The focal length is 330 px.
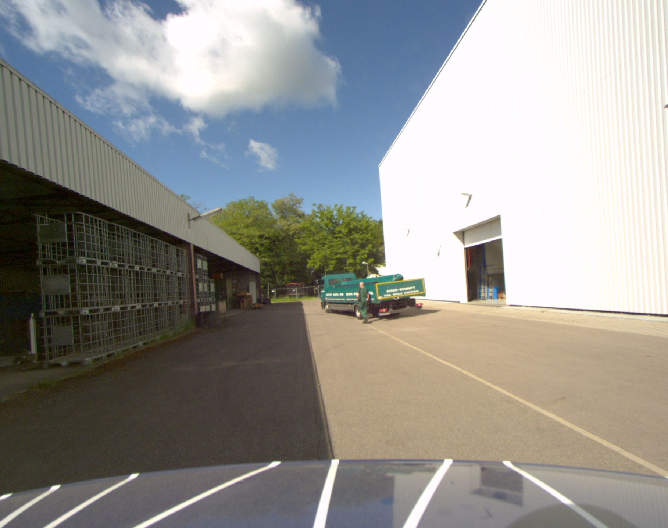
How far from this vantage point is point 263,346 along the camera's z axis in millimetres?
9995

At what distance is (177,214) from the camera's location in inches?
546

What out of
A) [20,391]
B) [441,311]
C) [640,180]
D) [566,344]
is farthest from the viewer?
[441,311]

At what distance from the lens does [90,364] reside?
7.40m

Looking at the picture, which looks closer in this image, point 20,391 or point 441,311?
point 20,391

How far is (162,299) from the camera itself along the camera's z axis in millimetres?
14030

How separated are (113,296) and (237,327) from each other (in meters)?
6.59

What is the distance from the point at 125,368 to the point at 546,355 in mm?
9473

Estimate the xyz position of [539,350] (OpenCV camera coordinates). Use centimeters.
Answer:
(453, 193, 723)

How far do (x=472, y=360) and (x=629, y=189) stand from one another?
7406 mm

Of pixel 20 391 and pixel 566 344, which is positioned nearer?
pixel 20 391

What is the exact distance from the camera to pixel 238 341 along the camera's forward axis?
11213mm

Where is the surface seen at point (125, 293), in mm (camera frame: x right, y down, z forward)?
(-5666, 818, 9092)

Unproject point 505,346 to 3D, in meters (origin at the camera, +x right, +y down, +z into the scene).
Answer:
(4.13, 2.01, 7.91)

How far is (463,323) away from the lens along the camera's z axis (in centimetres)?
1229

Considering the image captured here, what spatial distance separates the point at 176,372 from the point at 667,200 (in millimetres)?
12803

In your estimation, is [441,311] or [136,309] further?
[441,311]

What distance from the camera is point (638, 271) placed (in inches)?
371

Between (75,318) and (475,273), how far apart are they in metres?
22.7

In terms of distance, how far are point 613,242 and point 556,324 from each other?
295 centimetres

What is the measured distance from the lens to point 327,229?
54553 millimetres

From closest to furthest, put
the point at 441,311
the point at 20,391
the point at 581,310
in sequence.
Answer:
1. the point at 20,391
2. the point at 581,310
3. the point at 441,311

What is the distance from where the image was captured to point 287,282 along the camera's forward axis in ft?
210
